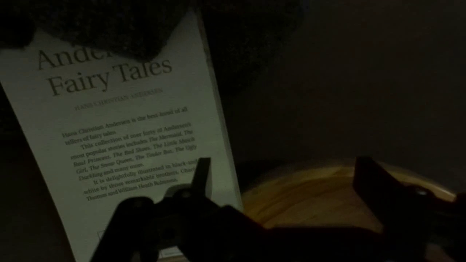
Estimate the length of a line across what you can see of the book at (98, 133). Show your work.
True span: about 13.4 cm
Opposite edges: (34, 156), (217, 93)
Span in the image = sqrt((217 - 34)^2 + (156 - 93)^2) = 194 px
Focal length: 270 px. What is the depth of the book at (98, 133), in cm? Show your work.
Depth = focal length * true span / span in the image = 270 * 13.4 / 194 = 18.6 cm
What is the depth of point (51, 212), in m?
0.21
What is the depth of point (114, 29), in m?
0.14
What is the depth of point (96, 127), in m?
0.18
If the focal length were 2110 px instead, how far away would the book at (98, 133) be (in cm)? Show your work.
Depth = focal length * true span / span in the image = 2110 * 13.4 / 194 = 145.7 cm
